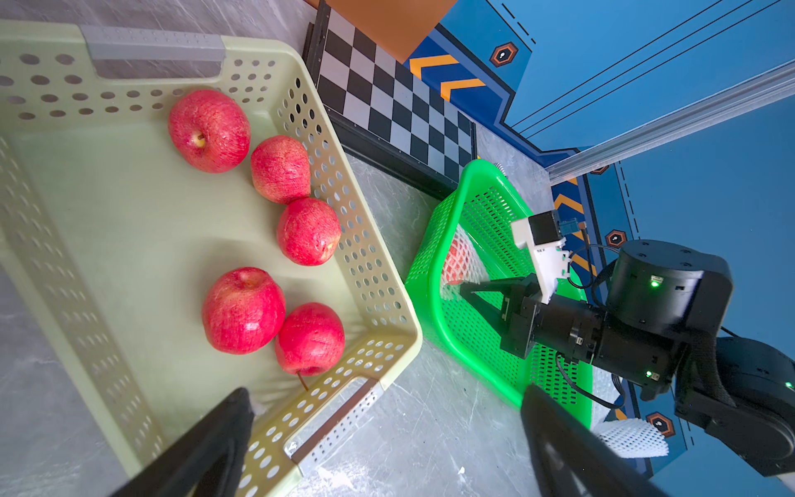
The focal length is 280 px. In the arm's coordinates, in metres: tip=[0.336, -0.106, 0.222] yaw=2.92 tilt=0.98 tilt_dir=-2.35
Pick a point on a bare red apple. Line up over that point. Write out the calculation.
Bare red apple: at (280, 158)
Where the gripper would land: (248, 365)
Error right in the picture ≈ -0.010 m (as if seen from straight overhead; perspective puts the point's pixel right of the landing spot)
Error up in the picture ≈ 0.164 m
Picture right, in the arm's axes = (cos(yaw), sin(yaw)) = (cos(2.92), sin(2.92)) = (-0.976, 0.220)
Picture up, in the arm's axes = (-sin(yaw), cos(yaw)) = (-0.220, -0.976)
Move = error right * picture right + error up * picture up = -0.010 * (-0.976, 0.220) + 0.164 * (-0.220, -0.976) = (-0.026, -0.162) m
Target = tip + move = (0.336, -0.106) + (-0.026, -0.162) = (0.310, -0.268) m
Distance to move = sqrt((-0.026)^2 + (-0.162)^2) = 0.164 m
Lined up already (within 0.02 m)? 0.164 >= 0.02, so no
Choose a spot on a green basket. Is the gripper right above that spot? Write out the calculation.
Green basket: at (484, 204)
Where the gripper would land: (248, 365)
Error right in the picture ≈ 0.307 m
Error up in the picture ≈ 0.214 m
Picture right, in the arm's axes = (cos(yaw), sin(yaw)) = (cos(2.92), sin(2.92)) = (-0.976, 0.220)
Picture up, in the arm's axes = (-sin(yaw), cos(yaw)) = (-0.220, -0.976)
Move = error right * picture right + error up * picture up = 0.307 * (-0.976, 0.220) + 0.214 * (-0.220, -0.976) = (-0.347, -0.141) m
Target = tip + move = (0.336, -0.106) + (-0.347, -0.141) = (-0.011, -0.247) m
Distance to move = sqrt((-0.347)^2 + (-0.141)^2) = 0.375 m
Lined up (within 0.02 m)? 0.375 >= 0.02, so no
